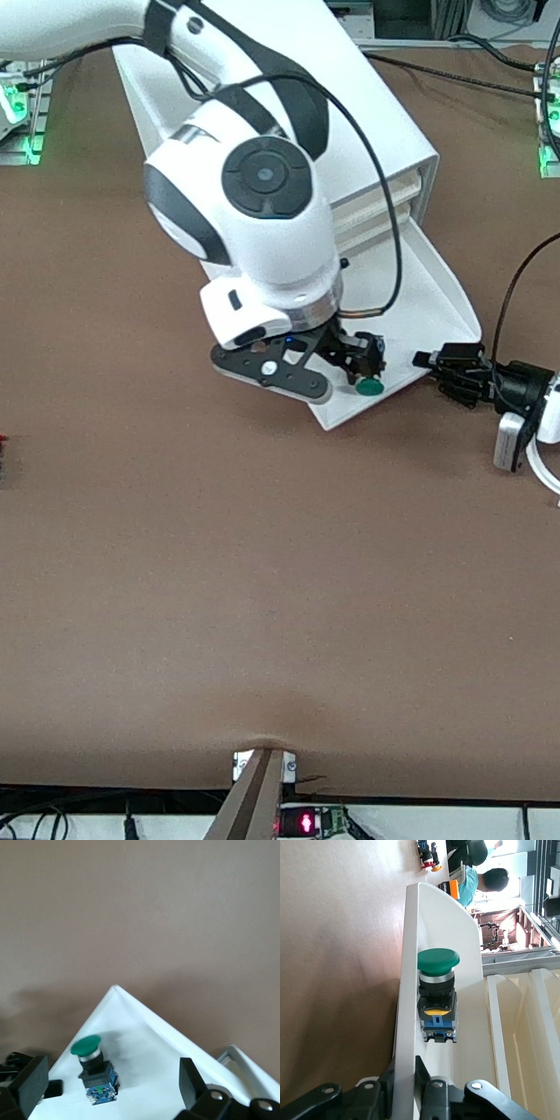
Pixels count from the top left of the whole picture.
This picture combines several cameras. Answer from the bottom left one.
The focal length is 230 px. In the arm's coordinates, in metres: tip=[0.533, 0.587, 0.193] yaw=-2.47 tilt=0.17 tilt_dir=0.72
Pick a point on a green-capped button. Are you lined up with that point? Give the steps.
Green-capped button: at (92, 1060)
Where the gripper would land: (136, 1017)
Offset right in the picture ≈ -0.047 m
Offset up in the picture ≈ -0.043 m
Picture right, in the arm's axes = (cos(yaw), sin(yaw)) = (cos(-2.47), sin(-2.47)) = (-0.783, -0.622)
Picture up, in the arm's axes = (-sin(yaw), cos(yaw)) = (0.622, -0.783)
Move = offset right · picture right + offset up · picture up = -0.047 · (-0.783, -0.622) + (-0.043) · (0.622, -0.783) = (0.010, 0.063) m
Goal = tip + move = (0.533, 0.587) + (0.010, 0.063) = (0.543, 0.650) m
Length of the move = √(0.010² + 0.063²) = 0.064 m
Lined up (within 0.02 m)? 0.064 ≥ 0.02, so no
